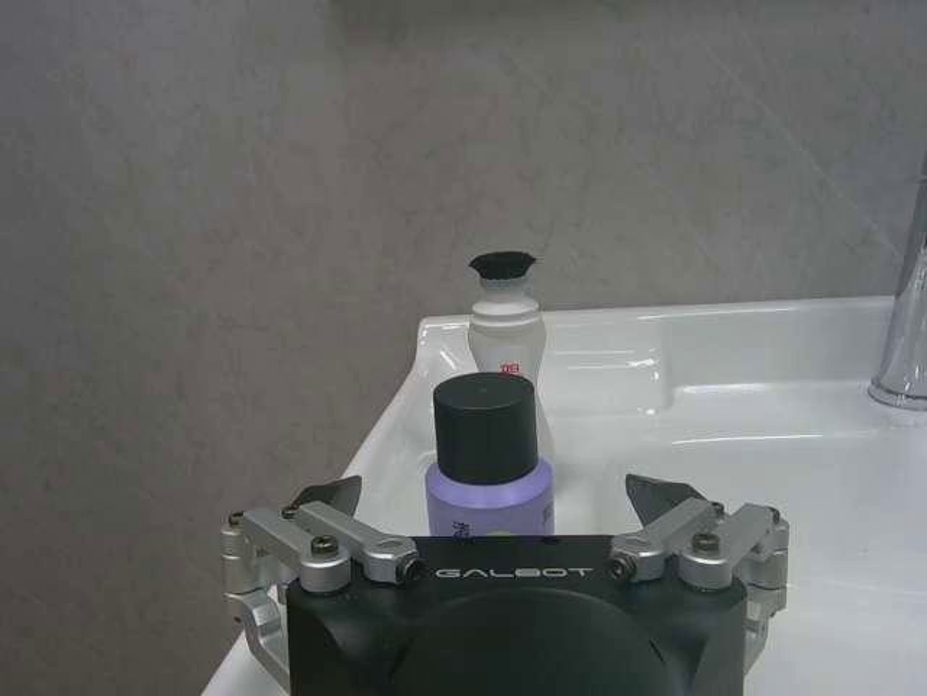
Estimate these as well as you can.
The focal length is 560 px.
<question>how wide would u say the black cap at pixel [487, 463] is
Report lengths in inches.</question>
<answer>~1.2 inches</answer>
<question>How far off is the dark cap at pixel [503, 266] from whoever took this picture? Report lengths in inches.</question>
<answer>~11.3 inches</answer>
